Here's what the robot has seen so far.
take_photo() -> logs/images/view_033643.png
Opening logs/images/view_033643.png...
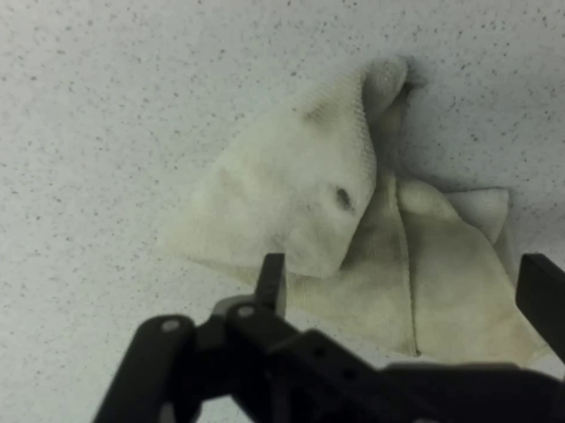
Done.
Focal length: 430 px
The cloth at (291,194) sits 0.213m from the camera.
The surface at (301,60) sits 0.208m from the camera.
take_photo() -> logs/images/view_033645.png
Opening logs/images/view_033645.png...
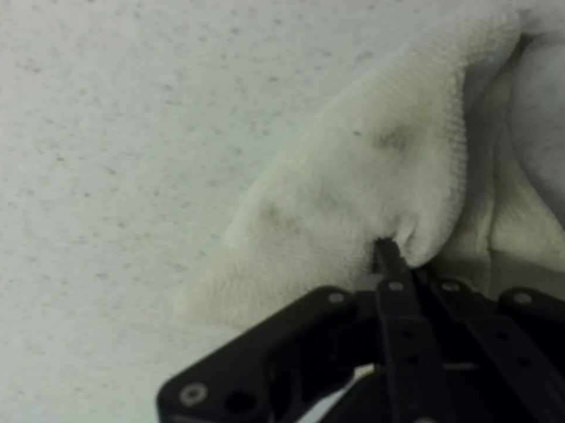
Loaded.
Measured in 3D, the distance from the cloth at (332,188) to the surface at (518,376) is 0.088m.
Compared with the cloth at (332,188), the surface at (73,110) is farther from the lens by 0.023m.
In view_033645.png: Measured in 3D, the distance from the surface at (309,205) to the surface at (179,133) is 0.059m.
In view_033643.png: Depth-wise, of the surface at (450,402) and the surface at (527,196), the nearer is the surface at (450,402).
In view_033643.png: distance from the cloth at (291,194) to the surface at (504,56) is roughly 0.123m
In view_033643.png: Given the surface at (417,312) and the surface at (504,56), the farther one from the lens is the surface at (417,312).
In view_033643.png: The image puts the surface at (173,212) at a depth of 0.248m.
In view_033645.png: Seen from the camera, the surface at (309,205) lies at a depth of 0.158m.
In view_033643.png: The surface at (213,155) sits 0.232m from the camera.
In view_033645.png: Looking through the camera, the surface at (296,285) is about 0.169m away.
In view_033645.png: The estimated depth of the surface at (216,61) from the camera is 0.158m.
